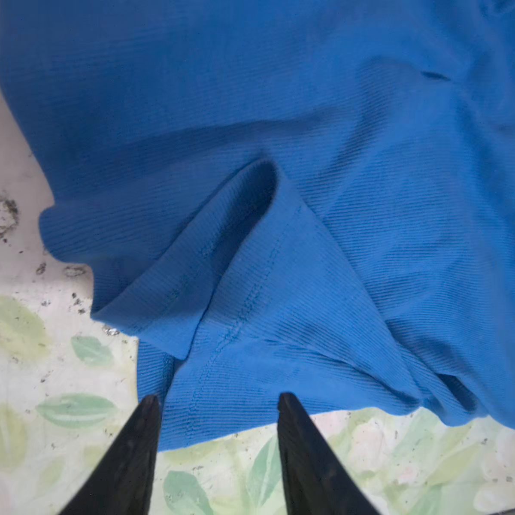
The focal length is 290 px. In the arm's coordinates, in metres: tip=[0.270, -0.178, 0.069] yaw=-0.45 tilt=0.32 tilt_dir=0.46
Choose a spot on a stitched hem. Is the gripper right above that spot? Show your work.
Stitched hem: at (220, 339)
Where the gripper would land: (199, 346)
Offset right in the picture: about 0.009 m
Offset up in the picture: about 0.003 m
Picture right, in the arm's axes = (cos(yaw), sin(yaw)) = (cos(-0.45), sin(-0.45)) = (0.900, -0.435)
Picture up, in the arm's axes = (-sin(yaw), cos(yaw)) = (0.435, 0.900)
Move = offset right * picture right + offset up * picture up = 0.009 * (0.900, -0.435) + 0.003 * (0.435, 0.900) = (0.009, -0.001) m
Target = tip + move = (0.270, -0.178) + (0.009, -0.001) = (0.279, -0.179) m
Length of the move = sqrt(0.009^2 + (-0.001)^2) = 0.009 m
Lined up (within 0.02 m)? 0.009 < 0.02, so yes
